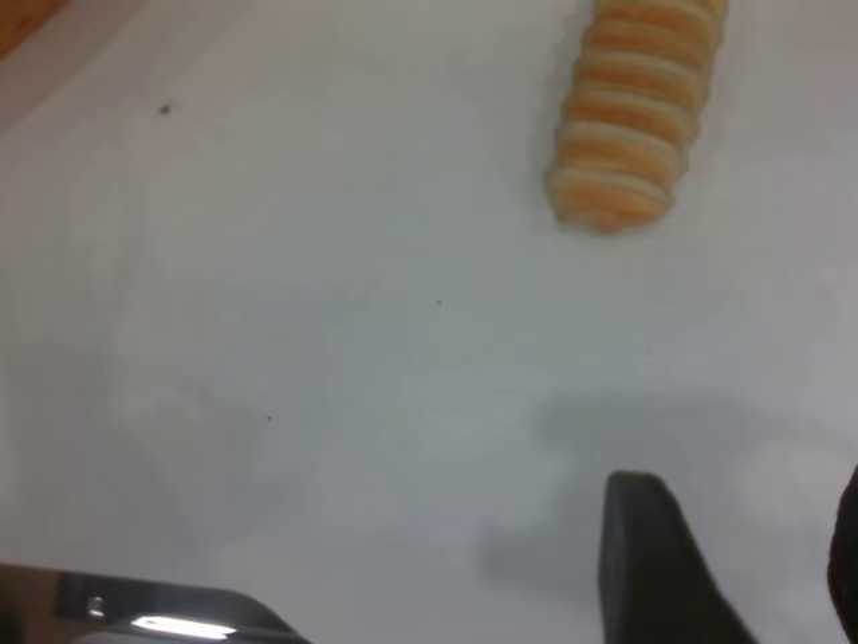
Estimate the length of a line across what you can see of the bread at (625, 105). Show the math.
Real size ≈ 6.3 cm
Edges: (570, 91), (701, 126)
Apparent size = √((701 − 570)² + (126 − 91)²) = 136 px
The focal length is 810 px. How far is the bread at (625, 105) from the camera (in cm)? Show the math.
Depth = focal length × real size ÷ apparent size = 810 × 6.3 ÷ 136 = 37.5 cm
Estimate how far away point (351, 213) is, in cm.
42.4
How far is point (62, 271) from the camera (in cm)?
43.5
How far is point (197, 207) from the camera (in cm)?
43.2
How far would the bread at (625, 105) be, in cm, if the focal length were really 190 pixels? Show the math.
Depth = focal length × real size ÷ apparent size = 190 × 6.3 ÷ 136 = 8.8 cm
